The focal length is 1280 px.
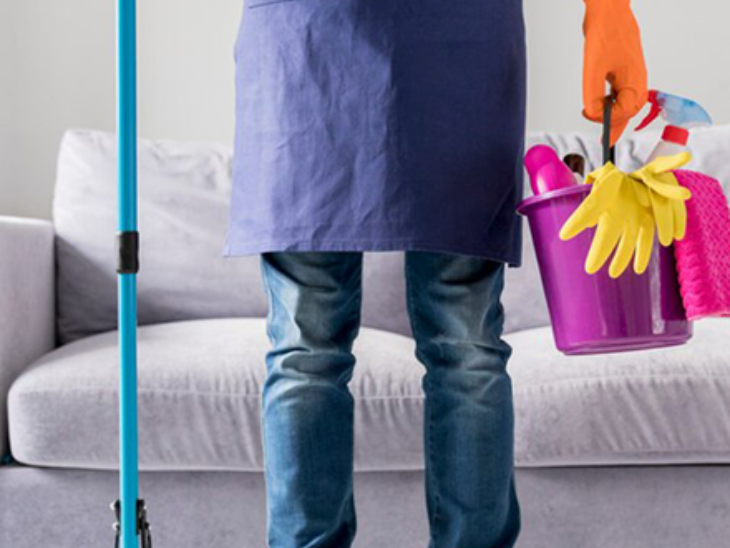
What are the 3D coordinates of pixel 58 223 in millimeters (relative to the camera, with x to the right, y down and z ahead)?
(-547, -91, 2264)

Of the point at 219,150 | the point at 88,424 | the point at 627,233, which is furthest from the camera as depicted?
the point at 219,150

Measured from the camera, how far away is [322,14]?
1416 millimetres

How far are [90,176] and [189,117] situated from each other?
0.42 metres

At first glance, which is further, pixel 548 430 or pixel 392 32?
pixel 548 430

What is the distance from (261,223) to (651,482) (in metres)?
0.72

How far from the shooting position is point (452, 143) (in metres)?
1.41

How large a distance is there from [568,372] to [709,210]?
48 centimetres

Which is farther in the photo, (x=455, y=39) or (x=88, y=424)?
(x=88, y=424)

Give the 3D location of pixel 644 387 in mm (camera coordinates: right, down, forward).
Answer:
(379, 155, 1776)

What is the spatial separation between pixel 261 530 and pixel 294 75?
0.68 meters

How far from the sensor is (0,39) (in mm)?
2635

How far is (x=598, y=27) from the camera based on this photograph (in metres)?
1.46

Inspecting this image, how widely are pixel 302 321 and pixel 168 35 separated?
1377 millimetres

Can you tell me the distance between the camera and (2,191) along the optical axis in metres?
2.64

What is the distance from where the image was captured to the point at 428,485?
1.49 m

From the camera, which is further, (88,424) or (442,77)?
(88,424)

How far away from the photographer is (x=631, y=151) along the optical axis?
235cm

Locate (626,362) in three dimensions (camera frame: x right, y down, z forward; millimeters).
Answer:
(361, 123, 1805)

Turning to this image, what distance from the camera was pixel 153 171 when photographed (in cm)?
232

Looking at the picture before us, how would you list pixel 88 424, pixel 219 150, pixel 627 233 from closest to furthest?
pixel 627 233, pixel 88 424, pixel 219 150

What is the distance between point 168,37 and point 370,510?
1.26 m

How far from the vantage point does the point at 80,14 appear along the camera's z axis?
265 centimetres
